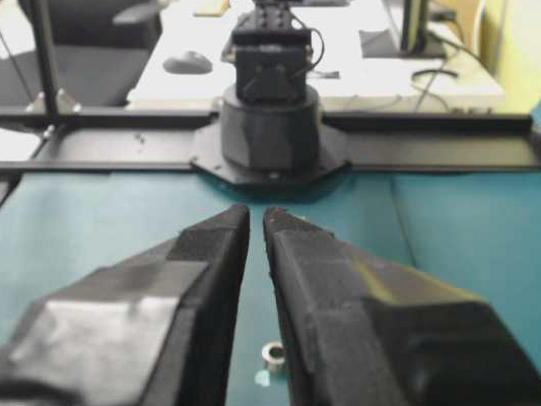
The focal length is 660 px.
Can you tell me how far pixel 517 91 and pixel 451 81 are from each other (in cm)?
72.2

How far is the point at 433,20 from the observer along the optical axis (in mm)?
1309

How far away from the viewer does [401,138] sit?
717mm

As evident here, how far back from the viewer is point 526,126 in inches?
28.93

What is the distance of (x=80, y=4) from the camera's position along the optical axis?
5.623 ft

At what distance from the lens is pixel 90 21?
5.665 feet

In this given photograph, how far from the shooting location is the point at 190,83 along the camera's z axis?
40.61 inches

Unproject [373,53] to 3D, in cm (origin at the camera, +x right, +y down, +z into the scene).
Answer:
(17.9, -26.2, 115.2)

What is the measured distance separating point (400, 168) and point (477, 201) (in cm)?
8.2

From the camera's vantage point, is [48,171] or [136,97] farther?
[136,97]

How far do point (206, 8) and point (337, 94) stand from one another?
54.1cm

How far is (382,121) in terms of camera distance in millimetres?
734

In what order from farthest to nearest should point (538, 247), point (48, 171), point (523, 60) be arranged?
point (523, 60) → point (48, 171) → point (538, 247)

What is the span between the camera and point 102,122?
2.443ft

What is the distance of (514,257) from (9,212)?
43.3 centimetres

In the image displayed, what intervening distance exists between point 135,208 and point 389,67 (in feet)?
2.079

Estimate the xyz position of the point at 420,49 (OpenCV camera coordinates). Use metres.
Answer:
(0.265, -0.271, 1.160)

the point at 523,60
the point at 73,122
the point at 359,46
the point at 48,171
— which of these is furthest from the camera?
the point at 523,60

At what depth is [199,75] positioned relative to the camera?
106.5cm

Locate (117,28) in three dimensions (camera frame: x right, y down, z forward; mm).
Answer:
(-399, -453, 1718)

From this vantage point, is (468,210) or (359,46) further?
(359,46)

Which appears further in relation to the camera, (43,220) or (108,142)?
(108,142)

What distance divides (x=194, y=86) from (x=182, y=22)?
35.3cm
